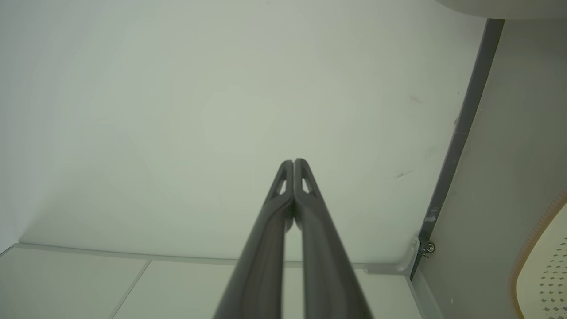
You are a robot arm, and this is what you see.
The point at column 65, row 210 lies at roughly 965 mm from the camera.
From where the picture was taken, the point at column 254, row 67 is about 630 mm away.
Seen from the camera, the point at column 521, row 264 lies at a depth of 379 mm.
